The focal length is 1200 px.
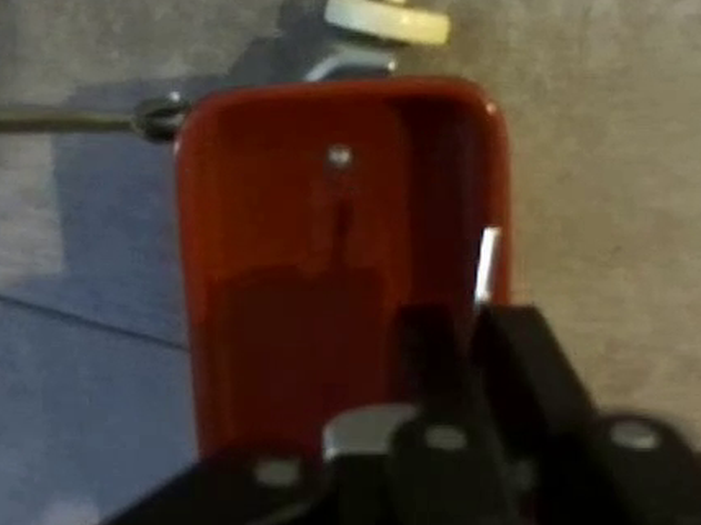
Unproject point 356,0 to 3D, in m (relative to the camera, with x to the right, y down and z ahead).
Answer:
(0.001, -0.043, 0.197)

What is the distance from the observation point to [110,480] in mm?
238

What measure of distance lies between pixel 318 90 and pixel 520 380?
2.17 inches

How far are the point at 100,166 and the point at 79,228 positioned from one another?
13 mm

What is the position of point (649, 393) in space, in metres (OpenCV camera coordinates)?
(0.057, 0.025, 0.235)

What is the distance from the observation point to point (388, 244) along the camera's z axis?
19.4cm

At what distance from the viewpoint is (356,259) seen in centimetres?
19.3

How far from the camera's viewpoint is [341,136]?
188 mm

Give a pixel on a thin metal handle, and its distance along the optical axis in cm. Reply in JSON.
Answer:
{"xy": [58, 121], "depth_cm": 21.2}

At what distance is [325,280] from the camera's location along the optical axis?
0.193 m

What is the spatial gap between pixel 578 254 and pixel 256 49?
0.232 feet

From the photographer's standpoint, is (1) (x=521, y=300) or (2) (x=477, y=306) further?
(1) (x=521, y=300)

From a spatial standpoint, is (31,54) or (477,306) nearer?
(477,306)

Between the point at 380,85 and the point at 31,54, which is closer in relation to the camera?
the point at 380,85

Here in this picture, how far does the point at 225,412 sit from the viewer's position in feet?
0.631

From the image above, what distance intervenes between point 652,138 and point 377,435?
105 millimetres

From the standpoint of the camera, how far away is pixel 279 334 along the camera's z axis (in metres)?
0.192

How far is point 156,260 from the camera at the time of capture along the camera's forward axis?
226 mm
